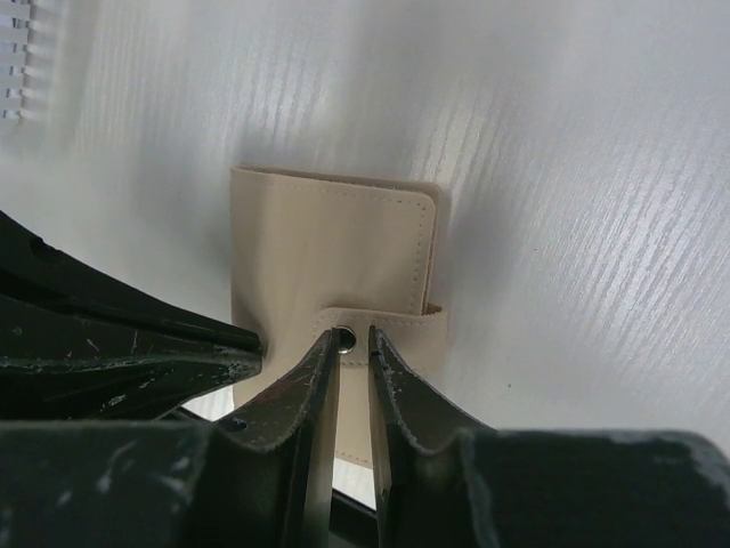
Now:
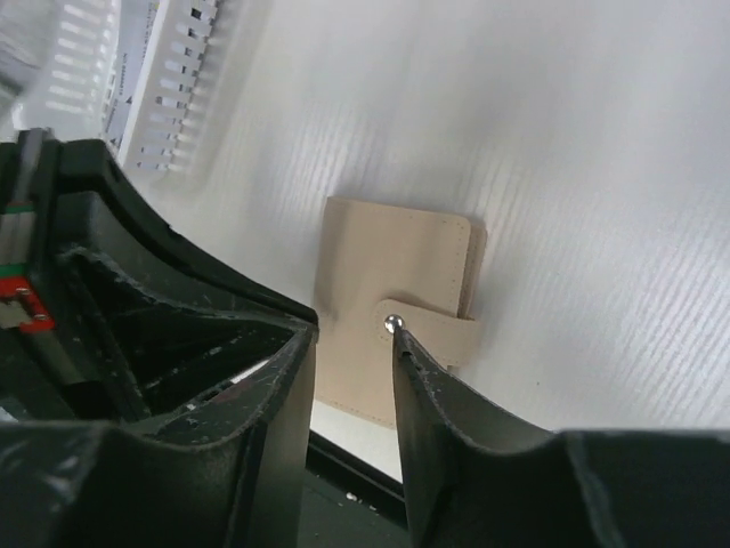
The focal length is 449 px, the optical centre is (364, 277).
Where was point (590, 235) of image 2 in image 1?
[578, 199]
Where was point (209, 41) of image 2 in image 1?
out of view
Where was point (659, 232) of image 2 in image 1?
[670, 193]
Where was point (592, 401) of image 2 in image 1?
[576, 404]
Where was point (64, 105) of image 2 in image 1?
out of view
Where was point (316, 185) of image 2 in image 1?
[217, 137]
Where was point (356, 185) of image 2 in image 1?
[269, 136]
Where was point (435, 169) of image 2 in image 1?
[372, 112]
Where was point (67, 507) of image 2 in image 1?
on the gripper
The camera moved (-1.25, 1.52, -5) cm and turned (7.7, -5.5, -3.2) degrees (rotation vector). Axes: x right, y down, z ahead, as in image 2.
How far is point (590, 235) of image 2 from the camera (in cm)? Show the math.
In image 1: (578, 199)
Lens distortion: small
With the camera's turn undone = (578, 199) rotated by (-7.7, 5.5, 3.2) degrees = (633, 271)
Parallax in x = 633 − 590 = 43 px
Pixels from centre = 633 − 364 = 269 px
Depth = (focal length × move right − pixels from centre × move ahead) ÷ parallax = (449 × (-1.25) − 269 × (-5)) ÷ 43 = (-561.25 − (-1345)) ÷ 43 = 783.75 ÷ 43 = 18.2 cm
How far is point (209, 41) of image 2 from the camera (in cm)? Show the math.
In image 1: out of view, so can't triangulate
Depth ≈ 25.3 cm
